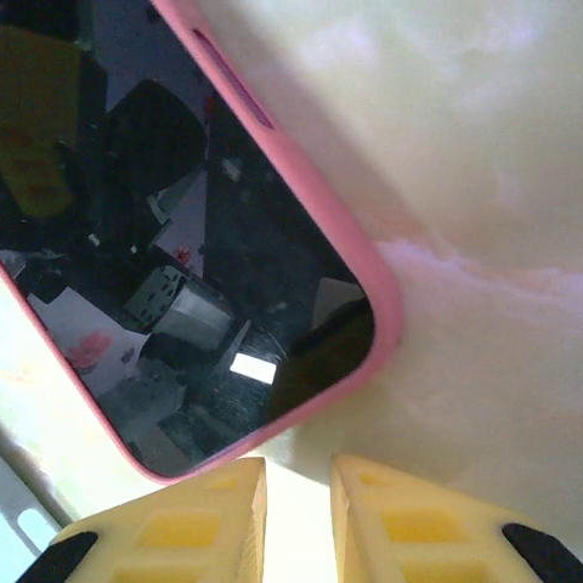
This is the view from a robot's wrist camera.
The sideways direction that takes the gripper away from the phone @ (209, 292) is right.
Relative to the phone, the pink case @ (363, 252) is on the right in the image.
best vertical move in the frame to get closer to the phone: up
best vertical move in the frame to get closer to the pink case @ (363, 252): up
